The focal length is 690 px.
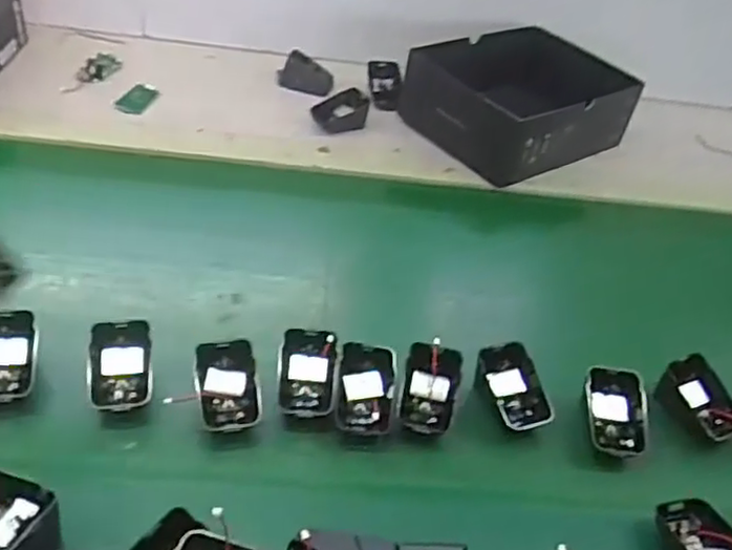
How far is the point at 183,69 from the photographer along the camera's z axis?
926mm

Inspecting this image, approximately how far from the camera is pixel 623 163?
3.717ft

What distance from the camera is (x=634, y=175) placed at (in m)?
1.11

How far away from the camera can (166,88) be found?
0.88 metres

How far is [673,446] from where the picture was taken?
0.56 m

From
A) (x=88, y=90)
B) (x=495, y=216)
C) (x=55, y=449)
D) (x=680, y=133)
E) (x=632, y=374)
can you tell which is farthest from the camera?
(x=680, y=133)

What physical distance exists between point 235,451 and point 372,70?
1.976ft

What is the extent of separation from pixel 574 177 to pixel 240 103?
0.43 metres

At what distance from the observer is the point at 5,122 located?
76.6cm

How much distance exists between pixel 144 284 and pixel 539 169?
473 mm

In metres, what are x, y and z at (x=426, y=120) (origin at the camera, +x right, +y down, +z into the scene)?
(0.074, -0.189, 0.850)

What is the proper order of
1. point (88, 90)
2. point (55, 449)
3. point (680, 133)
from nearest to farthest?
point (55, 449) < point (88, 90) < point (680, 133)

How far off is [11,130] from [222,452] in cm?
46.6

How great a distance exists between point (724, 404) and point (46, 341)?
54.9 cm

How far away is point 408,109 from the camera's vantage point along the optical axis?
86.8 cm

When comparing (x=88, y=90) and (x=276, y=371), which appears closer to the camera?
(x=276, y=371)

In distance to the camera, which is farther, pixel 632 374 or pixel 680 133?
pixel 680 133

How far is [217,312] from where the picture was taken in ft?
1.97

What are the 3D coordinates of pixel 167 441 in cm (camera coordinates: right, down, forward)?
(-14.5, 12.2, 50.8)

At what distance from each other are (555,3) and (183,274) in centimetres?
96.1

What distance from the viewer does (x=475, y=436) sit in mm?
541

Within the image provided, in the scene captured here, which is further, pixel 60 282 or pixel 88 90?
pixel 88 90

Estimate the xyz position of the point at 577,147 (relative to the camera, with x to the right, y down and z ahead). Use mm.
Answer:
(253, -152, 830)
